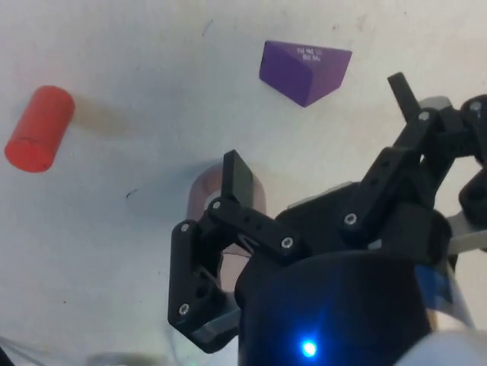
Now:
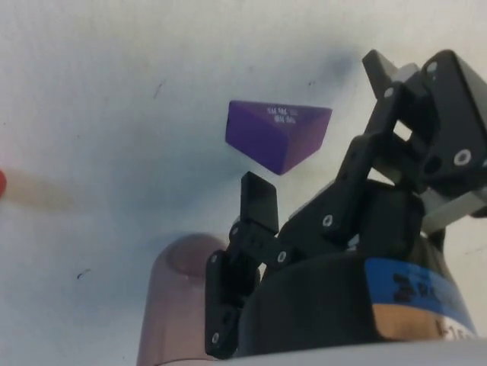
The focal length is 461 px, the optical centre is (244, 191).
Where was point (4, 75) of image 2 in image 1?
[80, 12]
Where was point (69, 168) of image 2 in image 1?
[127, 96]
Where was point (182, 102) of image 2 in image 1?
[225, 41]
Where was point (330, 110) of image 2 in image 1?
[350, 52]
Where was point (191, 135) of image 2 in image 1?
[230, 71]
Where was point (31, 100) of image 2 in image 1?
[100, 34]
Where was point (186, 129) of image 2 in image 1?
[226, 65]
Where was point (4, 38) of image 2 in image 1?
out of view
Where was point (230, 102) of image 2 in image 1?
[266, 42]
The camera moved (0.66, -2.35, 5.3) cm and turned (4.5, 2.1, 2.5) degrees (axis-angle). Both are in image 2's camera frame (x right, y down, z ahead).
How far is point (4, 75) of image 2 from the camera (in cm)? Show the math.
Same point in image 1: (80, 12)
Lens distortion: small
Corrected for the turn = (80, 12) rotated by (-4.5, -2.1, -2.5) degrees = (58, 58)
Shift in x = 58 - 4 = 54 px
Pixels from centre = 58 - 244 = -186 px
Depth = (focal length * move right - pixels from centre * move ahead) / shift = (461 * 0.66 - (-186) * 5.3) / 54 = (304.26 - (-985.8)) / 54 = 1290.06 / 54 = 23.9 cm
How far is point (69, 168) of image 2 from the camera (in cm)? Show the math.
Same point in image 1: (127, 96)
Lens distortion: small
Corrected for the turn = (127, 96) rotated by (-4.5, -2.1, -2.5) degrees = (107, 138)
Shift in x = 107 - 69 = 38 px
Pixels from centre = 107 - 244 = -137 px
Depth = (focal length * move right - pixels from centre * move ahead) / shift = (461 * 0.66 - (-137) * 5.3) / 38 = (304.26 - (-726.1)) / 38 = 1030.36 / 38 = 27.1 cm
